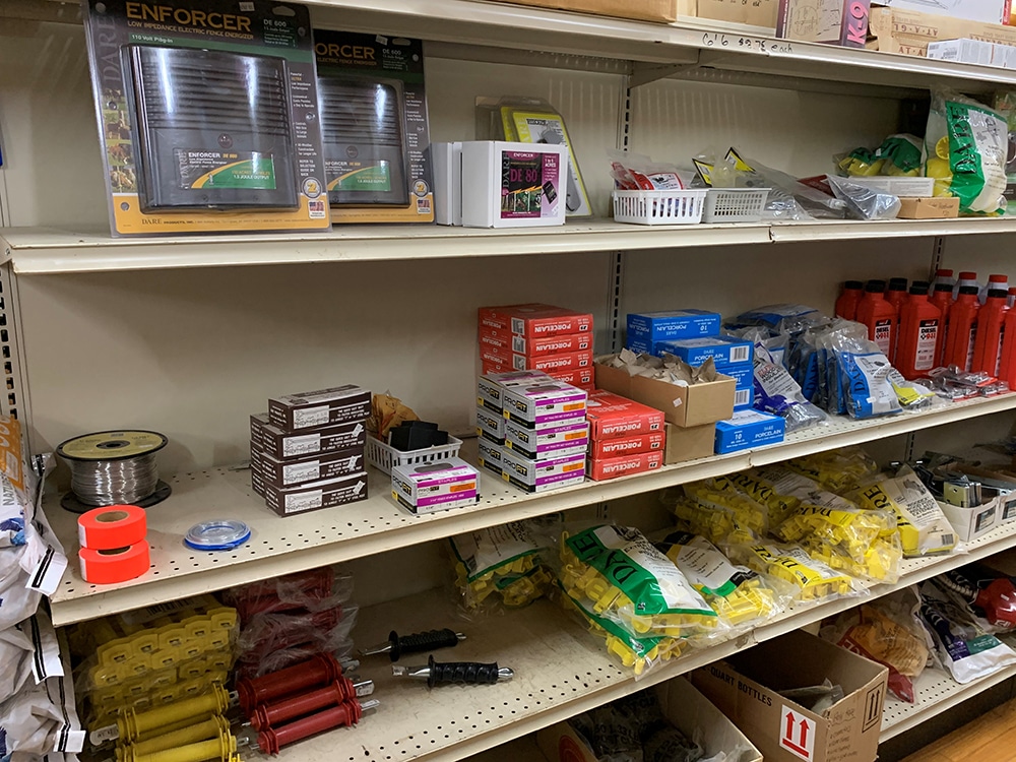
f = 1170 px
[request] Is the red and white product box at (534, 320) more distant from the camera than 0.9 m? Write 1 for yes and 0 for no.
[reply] 1
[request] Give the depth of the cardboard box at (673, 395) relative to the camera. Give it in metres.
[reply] 2.07
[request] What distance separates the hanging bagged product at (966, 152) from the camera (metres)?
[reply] 2.49
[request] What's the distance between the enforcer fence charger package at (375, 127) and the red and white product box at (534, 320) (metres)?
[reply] 0.43
